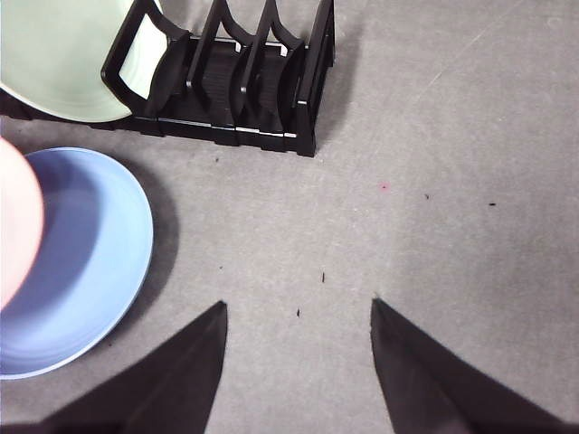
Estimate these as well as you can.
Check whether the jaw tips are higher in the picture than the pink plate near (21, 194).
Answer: No
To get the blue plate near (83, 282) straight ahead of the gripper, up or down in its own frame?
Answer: Down
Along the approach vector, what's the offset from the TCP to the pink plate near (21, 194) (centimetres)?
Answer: 21.8 cm
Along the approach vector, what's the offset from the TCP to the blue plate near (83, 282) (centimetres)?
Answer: 19.5 cm
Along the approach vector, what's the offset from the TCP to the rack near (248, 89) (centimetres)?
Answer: 23.7 cm
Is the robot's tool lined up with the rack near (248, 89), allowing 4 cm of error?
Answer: No
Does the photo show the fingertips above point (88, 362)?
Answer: Yes
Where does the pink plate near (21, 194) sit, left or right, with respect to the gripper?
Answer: Left
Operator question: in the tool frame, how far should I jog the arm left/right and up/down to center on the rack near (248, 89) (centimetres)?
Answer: 3.9 cm to the left and 4.8 cm up
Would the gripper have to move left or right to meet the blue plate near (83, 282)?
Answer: Left
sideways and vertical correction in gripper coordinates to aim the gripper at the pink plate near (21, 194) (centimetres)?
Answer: 22.8 cm to the left and 3.4 cm down
